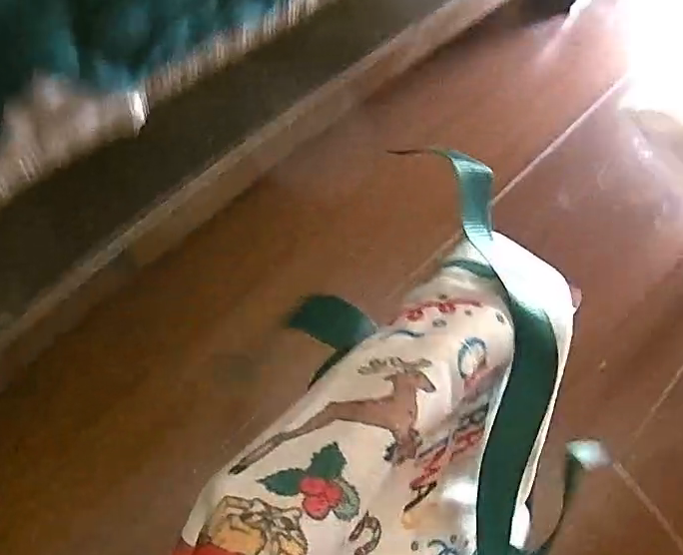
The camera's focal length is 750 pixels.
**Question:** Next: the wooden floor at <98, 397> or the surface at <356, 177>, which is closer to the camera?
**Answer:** The wooden floor at <98, 397>, it seems.

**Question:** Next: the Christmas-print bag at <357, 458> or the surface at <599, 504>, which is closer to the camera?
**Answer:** The Christmas-print bag at <357, 458>, it seems.

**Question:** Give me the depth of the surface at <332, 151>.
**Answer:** It's 40.3 centimeters away.

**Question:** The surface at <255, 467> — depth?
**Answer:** Maybe 12.8 centimeters.

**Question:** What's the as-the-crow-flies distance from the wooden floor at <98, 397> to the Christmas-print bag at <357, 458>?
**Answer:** roughly 23.0 centimeters

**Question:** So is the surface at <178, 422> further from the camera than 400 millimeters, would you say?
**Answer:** Nope

